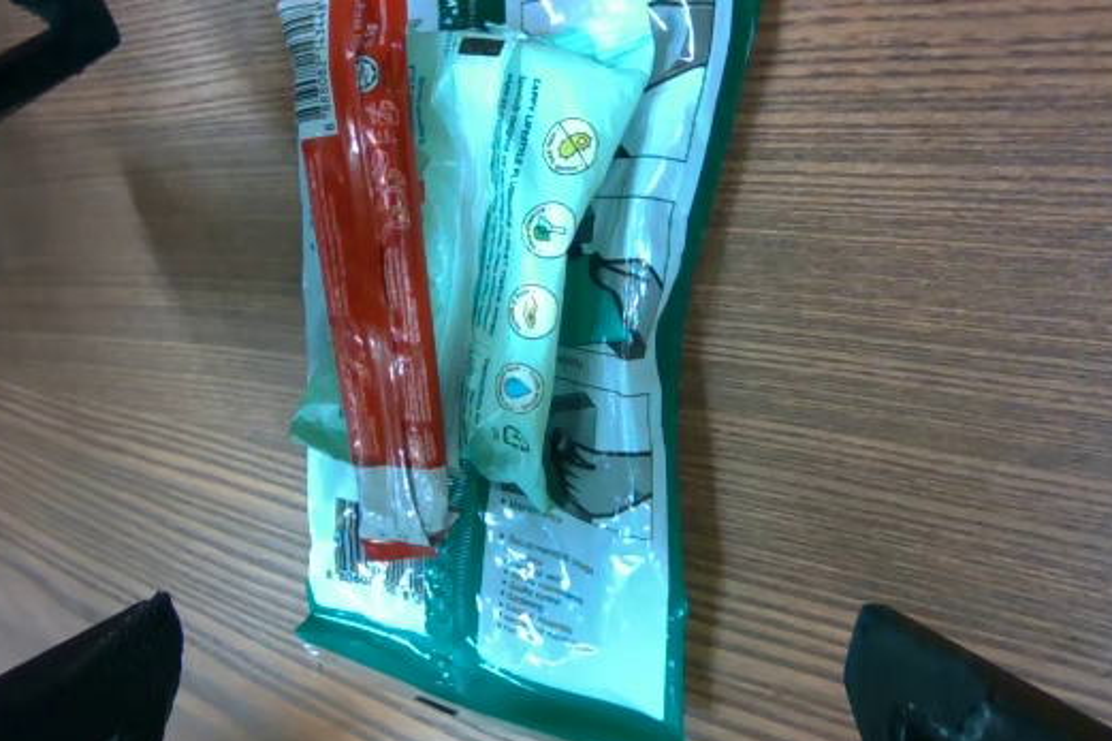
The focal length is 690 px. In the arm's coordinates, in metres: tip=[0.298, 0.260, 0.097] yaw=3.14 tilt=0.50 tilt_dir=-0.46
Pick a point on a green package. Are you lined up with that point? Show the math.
Green package: pixel (528, 626)
Where the gripper would land: (675, 451)
Gap right in the image ≈ -0.041 m
Gap up in the image ≈ -0.061 m
Image right, in the arm's axes = (cos(yaw), sin(yaw)) = (cos(3.14), sin(3.14)) = (-1.000, 0.002)
Image up, in the arm's axes = (-sin(yaw), cos(yaw)) = (-0.002, -1.000)
Move = gap right × image right + gap up × image up = -0.041 × (-1.000, 0.002) + (-0.061) × (-0.002, -1.000) = (0.041, 0.061) m
Goal = tip + move = (0.298, 0.260) + (0.041, 0.061) = (0.339, 0.321) m
Distance to move = √(0.041² + 0.061²) = 0.073 m
Lined up (within 0.02 m)? 0.073 ≥ 0.02, so no
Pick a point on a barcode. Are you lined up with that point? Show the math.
Barcode: pixel (314, 65)
Where the gripper would land: (675, 451)
Gap right in the image ≈ -0.077 m
Gap up in the image ≈ 0.092 m
Image right, in the arm's axes = (cos(yaw), sin(yaw)) = (cos(3.14), sin(3.14)) = (-1.000, 0.002)
Image up, in the arm's axes = (-sin(yaw), cos(yaw)) = (-0.002, -1.000)
Move = gap right × image right + gap up × image up = -0.077 × (-1.000, 0.002) + 0.092 × (-0.002, -1.000) = (0.077, -0.092) m
Goal = tip + move = (0.298, 0.260) + (0.077, -0.092) = (0.375, 0.168) m
Distance to move = √(0.077² + (-0.092)²) = 0.120 m
Lined up (within 0.02 m)? 0.120 ≥ 0.02, so no
